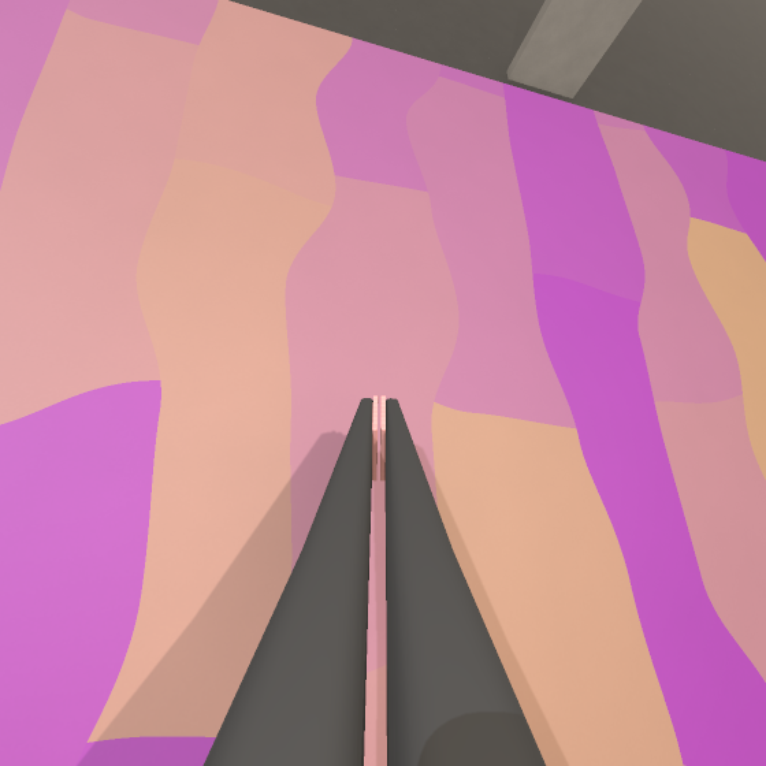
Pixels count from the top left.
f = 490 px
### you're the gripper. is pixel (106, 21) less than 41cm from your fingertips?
yes

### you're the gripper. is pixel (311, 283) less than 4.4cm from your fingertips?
no

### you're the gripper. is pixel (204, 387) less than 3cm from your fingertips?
no

